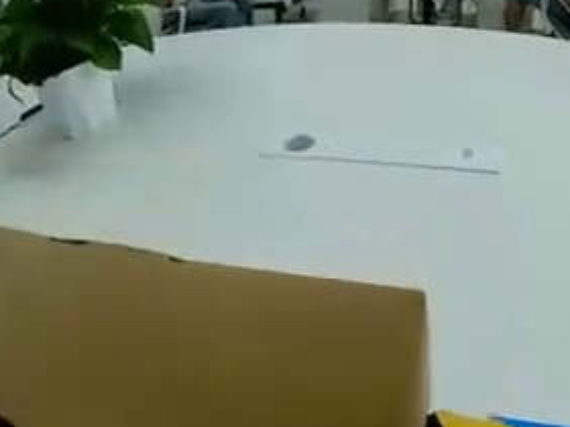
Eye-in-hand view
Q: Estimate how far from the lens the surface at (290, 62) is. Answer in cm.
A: It's roughly 81.2 cm from the lens.
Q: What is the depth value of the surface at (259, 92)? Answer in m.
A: Depth: 0.714 m.
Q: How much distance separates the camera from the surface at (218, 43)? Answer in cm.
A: I'd estimate 101.5 cm.
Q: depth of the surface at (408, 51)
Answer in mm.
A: 780 mm, roughly.
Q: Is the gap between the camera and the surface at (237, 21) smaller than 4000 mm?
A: Yes
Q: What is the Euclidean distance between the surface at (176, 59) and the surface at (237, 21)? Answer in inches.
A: Best guess: 73.9 in.
